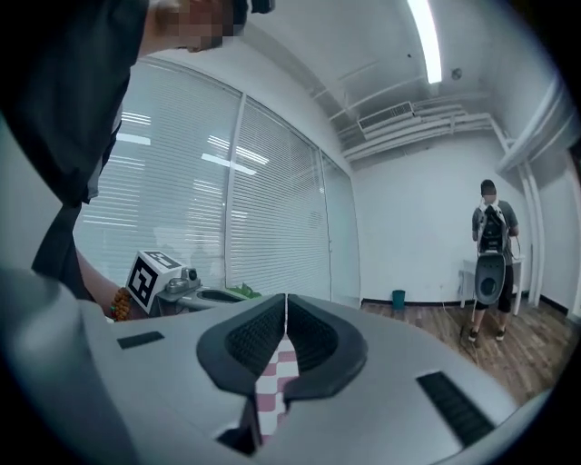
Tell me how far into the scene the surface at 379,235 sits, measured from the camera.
The surface at 379,235 appears at a camera distance of 220.3 cm.
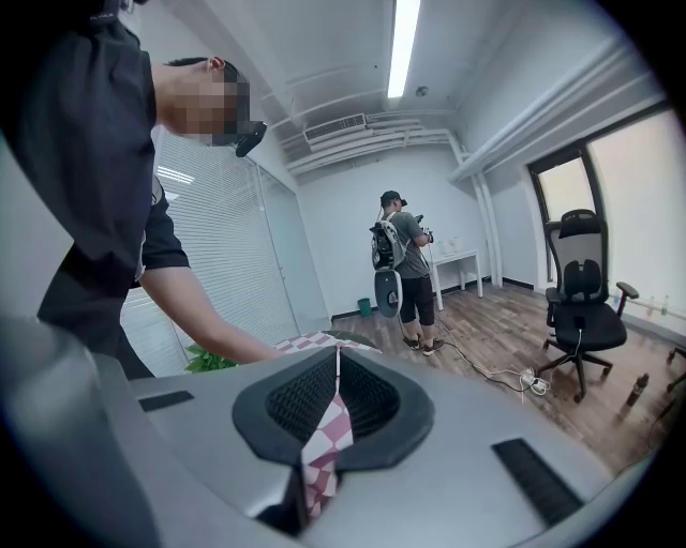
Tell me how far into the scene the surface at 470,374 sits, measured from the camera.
The surface at 470,374 appears at a camera distance of 98.2 cm.
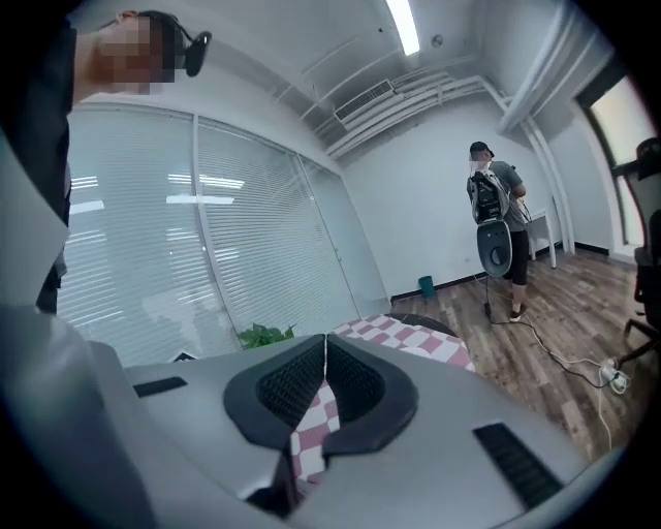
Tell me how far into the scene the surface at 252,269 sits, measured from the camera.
The surface at 252,269 appears at a camera distance of 81.2 cm.
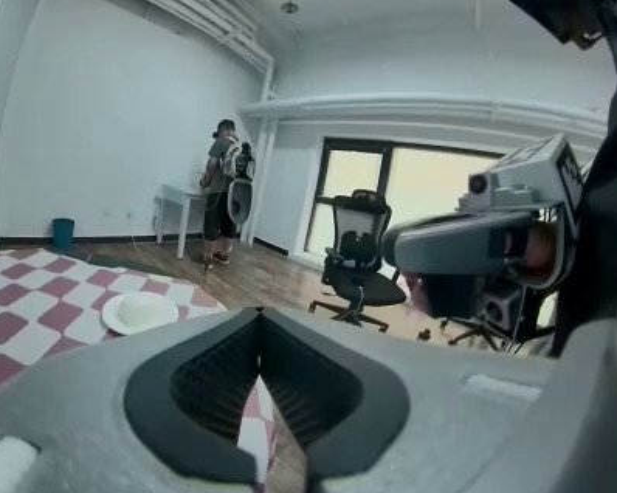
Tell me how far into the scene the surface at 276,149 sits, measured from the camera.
The surface at 276,149 appears at a camera distance of 340.3 cm.
